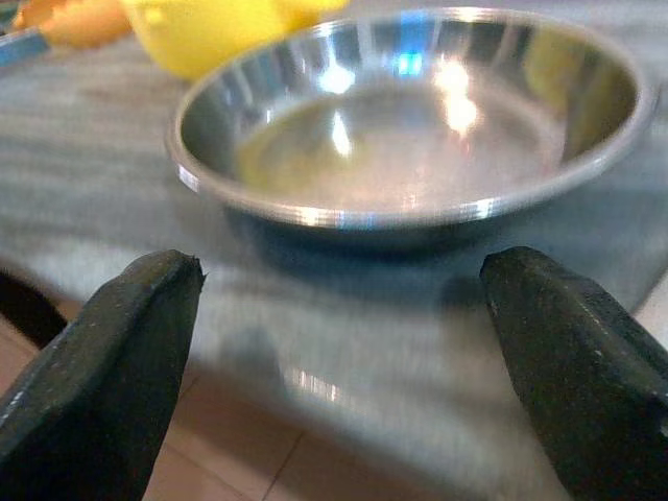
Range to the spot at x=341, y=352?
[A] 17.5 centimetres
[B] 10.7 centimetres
[B]
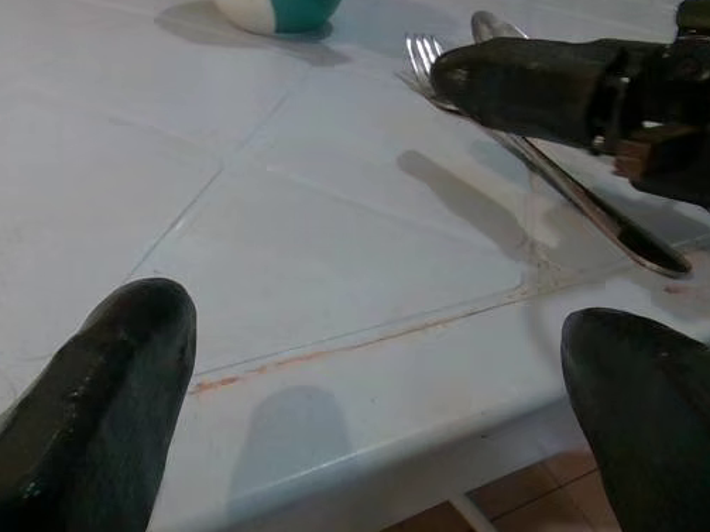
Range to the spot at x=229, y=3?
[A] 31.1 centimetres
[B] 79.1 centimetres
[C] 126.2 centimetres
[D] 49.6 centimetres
[A]
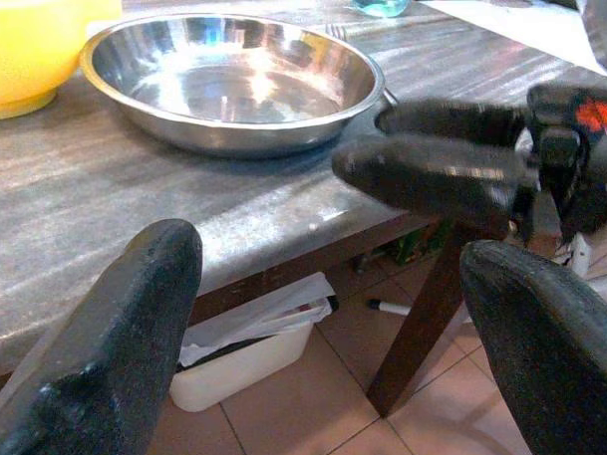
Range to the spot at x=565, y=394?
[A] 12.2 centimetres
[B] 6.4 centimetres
[B]
